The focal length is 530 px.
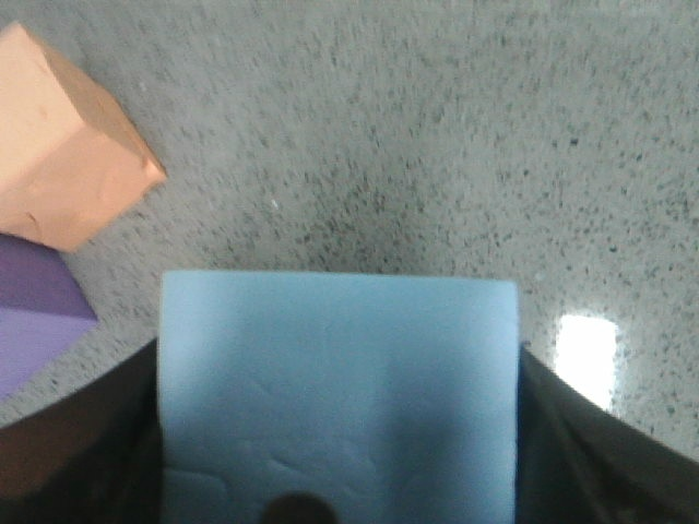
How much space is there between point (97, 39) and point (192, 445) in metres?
0.269

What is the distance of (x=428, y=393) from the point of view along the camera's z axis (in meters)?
0.085

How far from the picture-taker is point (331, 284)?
8.6cm

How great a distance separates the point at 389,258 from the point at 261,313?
5.68 inches

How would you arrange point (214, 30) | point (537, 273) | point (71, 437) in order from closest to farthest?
1. point (71, 437)
2. point (537, 273)
3. point (214, 30)

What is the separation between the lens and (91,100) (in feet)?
0.753

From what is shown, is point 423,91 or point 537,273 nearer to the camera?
point 537,273

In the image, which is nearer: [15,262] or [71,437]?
[71,437]

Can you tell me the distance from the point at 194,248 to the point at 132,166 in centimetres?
4.5

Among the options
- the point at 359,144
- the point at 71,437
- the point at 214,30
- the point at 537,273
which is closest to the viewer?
the point at 71,437

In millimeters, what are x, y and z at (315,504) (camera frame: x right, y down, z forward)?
(-5, 41, 83)

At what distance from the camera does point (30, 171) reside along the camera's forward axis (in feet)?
0.665

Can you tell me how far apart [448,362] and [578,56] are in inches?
7.67

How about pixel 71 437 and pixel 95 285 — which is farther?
pixel 95 285

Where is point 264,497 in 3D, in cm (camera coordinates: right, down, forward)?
(-1.3, 4.1, 8.4)

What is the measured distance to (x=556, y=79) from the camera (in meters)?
0.232

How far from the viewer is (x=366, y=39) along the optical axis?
0.838 ft

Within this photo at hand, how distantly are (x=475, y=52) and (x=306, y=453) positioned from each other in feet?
0.678

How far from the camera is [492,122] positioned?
23.3cm

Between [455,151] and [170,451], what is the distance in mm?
180

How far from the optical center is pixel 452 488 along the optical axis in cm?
8.5

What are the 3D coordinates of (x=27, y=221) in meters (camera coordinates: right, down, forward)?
(-0.133, -0.007, 0.223)

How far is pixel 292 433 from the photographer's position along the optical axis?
0.277 feet
